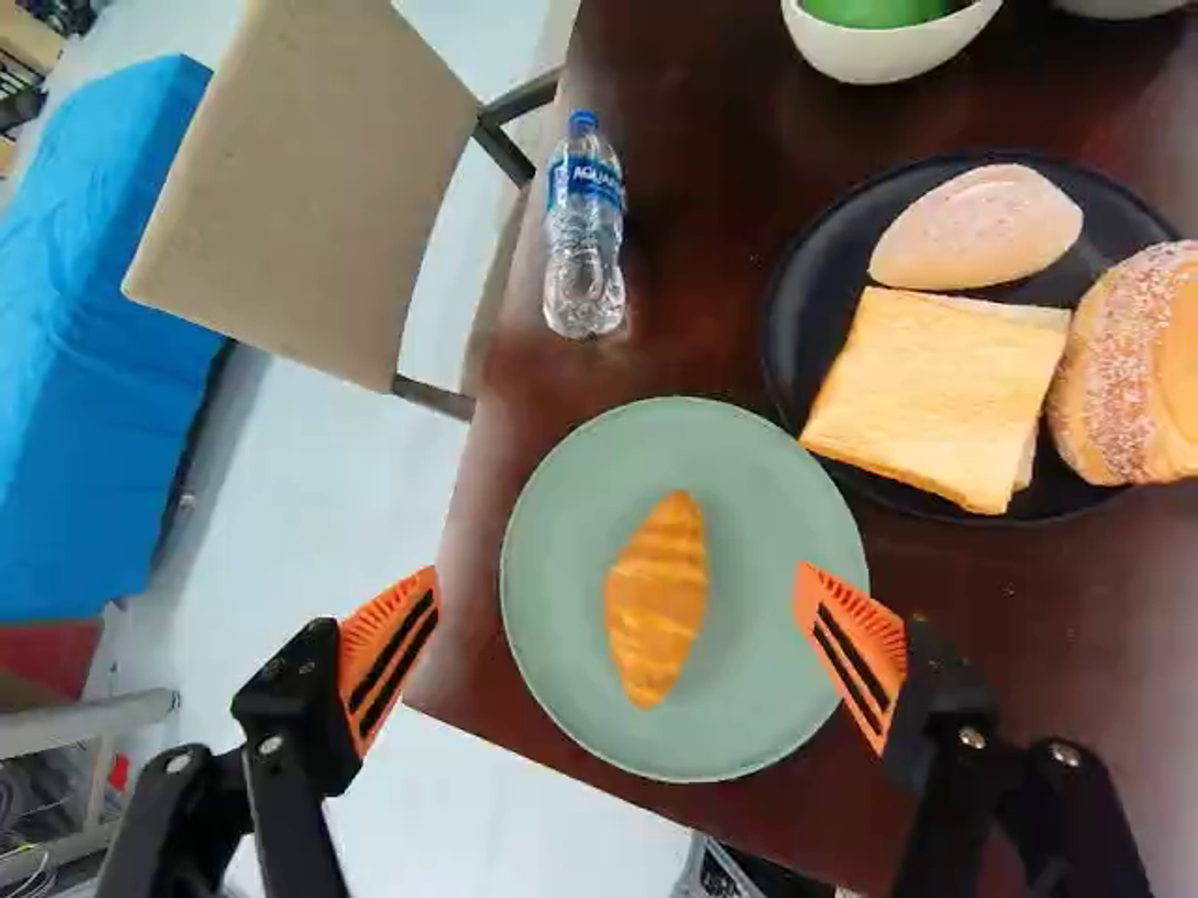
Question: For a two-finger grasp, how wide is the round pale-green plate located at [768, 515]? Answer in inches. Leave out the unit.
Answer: 10.1

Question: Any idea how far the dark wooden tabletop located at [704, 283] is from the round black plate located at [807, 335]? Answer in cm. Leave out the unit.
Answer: 9.5

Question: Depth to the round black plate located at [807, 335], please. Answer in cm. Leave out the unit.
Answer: 32.4

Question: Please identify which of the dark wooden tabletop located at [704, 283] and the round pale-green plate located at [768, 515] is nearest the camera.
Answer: round pale-green plate

